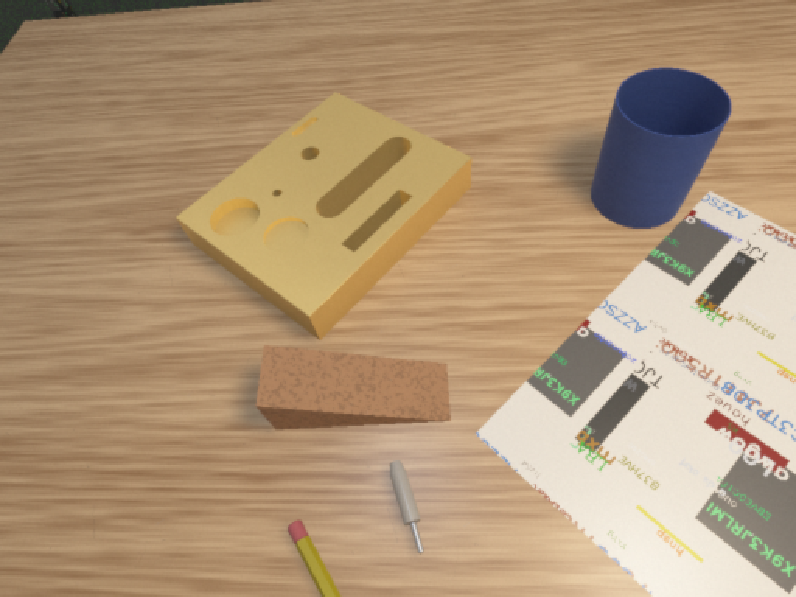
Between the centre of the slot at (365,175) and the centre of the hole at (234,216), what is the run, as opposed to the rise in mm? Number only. 114
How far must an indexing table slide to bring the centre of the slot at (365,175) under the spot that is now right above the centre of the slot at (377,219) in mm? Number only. 52
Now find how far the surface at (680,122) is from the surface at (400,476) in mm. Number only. 350
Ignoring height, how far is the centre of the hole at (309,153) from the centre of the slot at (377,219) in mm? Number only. 104
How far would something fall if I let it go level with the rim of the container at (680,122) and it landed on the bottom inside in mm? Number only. 91
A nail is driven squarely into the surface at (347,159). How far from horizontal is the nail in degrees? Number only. 90
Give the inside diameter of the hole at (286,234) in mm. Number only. 37
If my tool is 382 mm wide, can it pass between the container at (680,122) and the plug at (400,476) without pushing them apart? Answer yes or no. no
